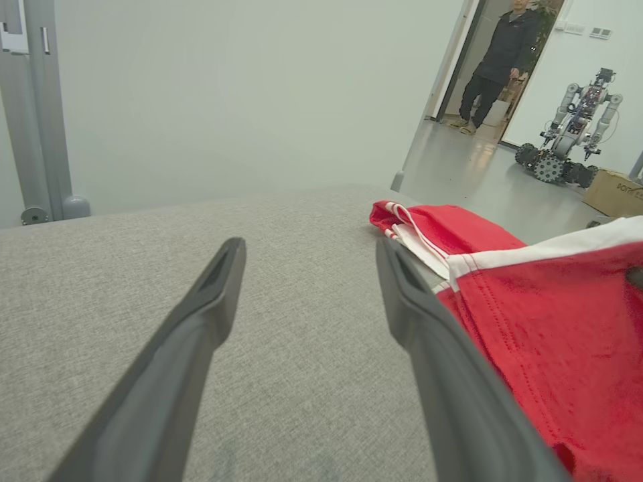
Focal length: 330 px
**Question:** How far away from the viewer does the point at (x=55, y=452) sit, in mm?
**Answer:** 132 mm

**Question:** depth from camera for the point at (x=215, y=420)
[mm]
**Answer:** 164 mm

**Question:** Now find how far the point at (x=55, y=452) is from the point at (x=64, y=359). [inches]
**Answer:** 2.0 in

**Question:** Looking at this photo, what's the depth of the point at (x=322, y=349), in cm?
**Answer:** 22.1 cm

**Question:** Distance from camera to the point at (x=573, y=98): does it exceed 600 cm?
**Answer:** no

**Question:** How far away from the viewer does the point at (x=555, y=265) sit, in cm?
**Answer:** 22.0 cm

